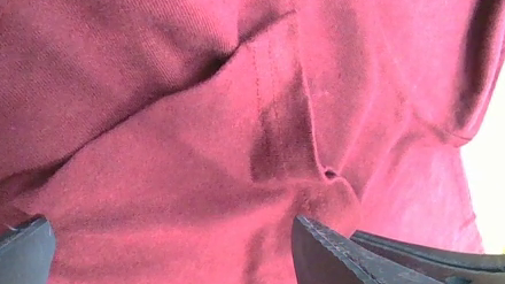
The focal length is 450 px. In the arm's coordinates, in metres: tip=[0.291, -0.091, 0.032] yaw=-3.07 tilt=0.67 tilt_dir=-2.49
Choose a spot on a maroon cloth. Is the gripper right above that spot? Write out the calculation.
Maroon cloth: pixel (223, 67)
Spot straight below the gripper: (138, 196)
Error right in the picture ≈ 0.036 m
Error up in the picture ≈ 0.042 m
Picture right, in the arm's axes = (cos(yaw), sin(yaw)) = (cos(-3.07), sin(-3.07)) = (-0.997, -0.072)
Picture up, in the arm's axes = (-sin(yaw), cos(yaw)) = (0.072, -0.997)
Move = error right * picture right + error up * picture up = 0.036 * (-0.997, -0.072) + 0.042 * (0.072, -0.997) = (-0.033, -0.044) m
New position = tip + move = (0.291, -0.091) + (-0.033, -0.044) = (0.258, -0.135) m
Length of the move = sqrt((-0.033)^2 + (-0.044)^2) = 0.055 m
Lined up (within 0.02 m)? 0.055 >= 0.02, so no
